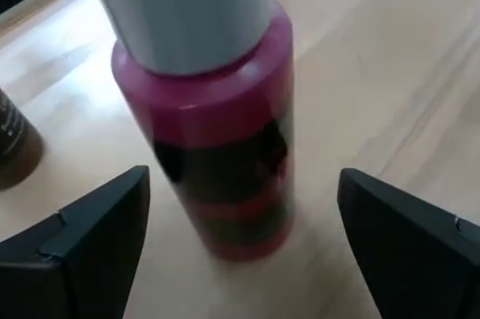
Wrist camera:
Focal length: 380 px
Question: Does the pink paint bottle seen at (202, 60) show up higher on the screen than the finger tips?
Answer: yes

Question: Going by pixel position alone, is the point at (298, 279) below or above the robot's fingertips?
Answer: below

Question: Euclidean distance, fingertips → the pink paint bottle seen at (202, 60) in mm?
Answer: 57 millimeters

